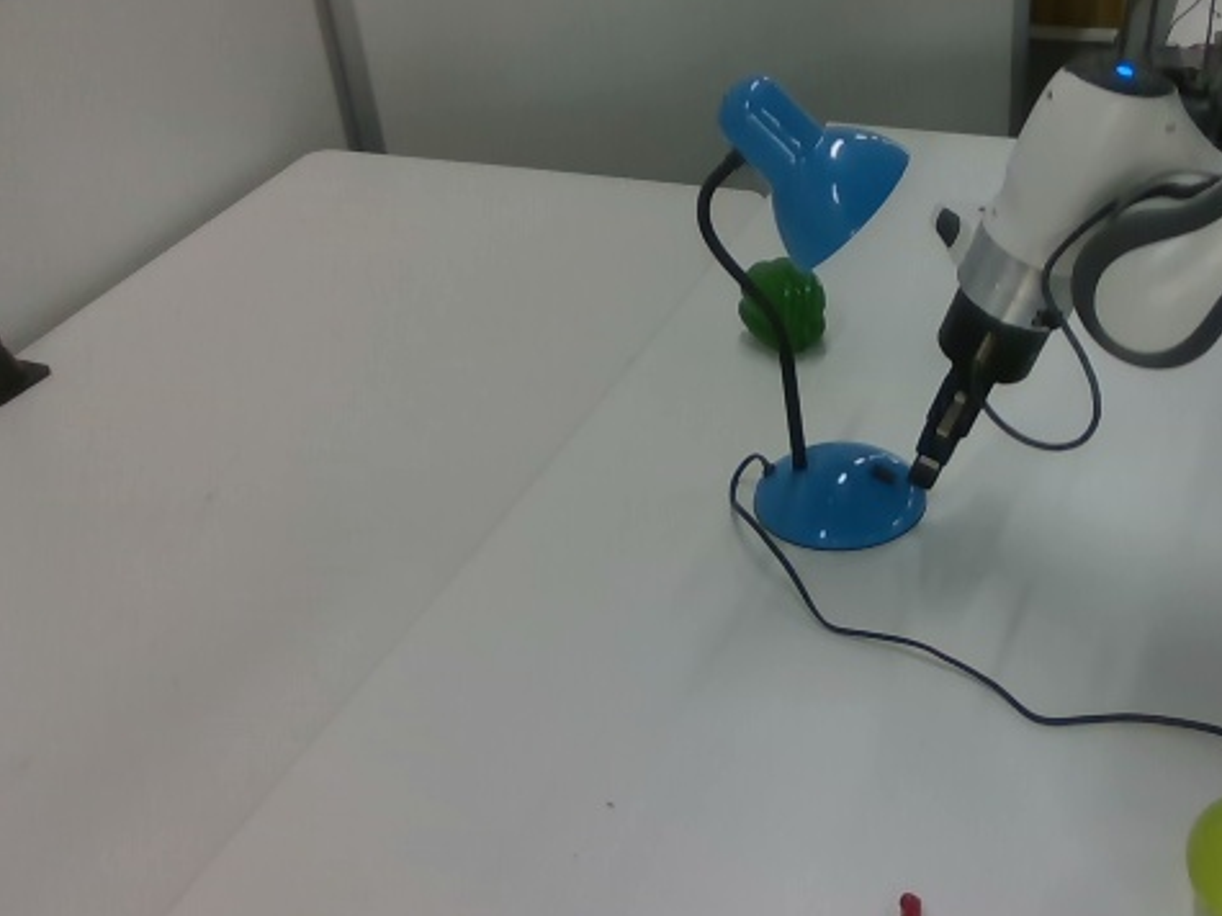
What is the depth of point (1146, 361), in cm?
97.4
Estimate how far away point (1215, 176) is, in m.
1.005
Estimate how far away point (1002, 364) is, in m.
1.113
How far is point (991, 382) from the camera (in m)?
1.124
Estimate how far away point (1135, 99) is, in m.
0.981
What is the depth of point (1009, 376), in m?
1.123
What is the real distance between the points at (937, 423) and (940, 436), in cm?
1.0
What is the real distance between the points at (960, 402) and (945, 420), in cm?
1.8
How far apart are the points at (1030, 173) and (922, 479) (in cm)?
27.7
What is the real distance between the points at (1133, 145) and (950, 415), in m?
0.235
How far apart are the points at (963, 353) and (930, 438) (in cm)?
6.7
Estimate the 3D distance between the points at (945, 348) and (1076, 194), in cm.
16.0
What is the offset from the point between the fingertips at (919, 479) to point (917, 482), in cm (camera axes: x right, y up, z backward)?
-0.3, -0.3, 1.4
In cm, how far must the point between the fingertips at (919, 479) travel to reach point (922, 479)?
1.6
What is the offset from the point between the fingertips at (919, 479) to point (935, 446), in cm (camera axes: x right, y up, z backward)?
0.6, 2.1, 8.1
